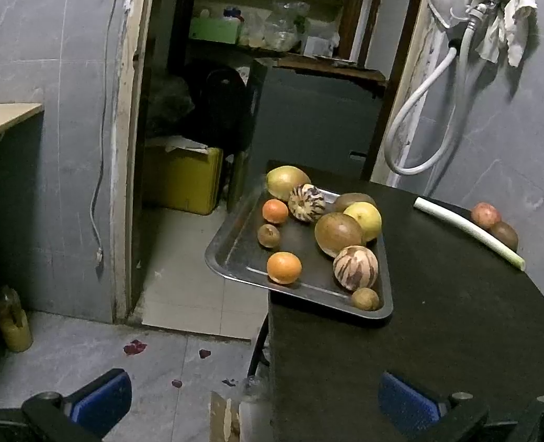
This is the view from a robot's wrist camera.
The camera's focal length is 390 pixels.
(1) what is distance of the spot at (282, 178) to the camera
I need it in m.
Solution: around 0.575 m
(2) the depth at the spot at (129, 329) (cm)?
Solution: around 127.9 cm
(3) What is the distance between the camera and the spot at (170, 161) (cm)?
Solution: around 188.3 cm
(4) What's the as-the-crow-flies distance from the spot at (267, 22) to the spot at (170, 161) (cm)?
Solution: around 98.3 cm
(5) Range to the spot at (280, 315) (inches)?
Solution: around 14.7 in
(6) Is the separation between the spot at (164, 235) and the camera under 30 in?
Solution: no
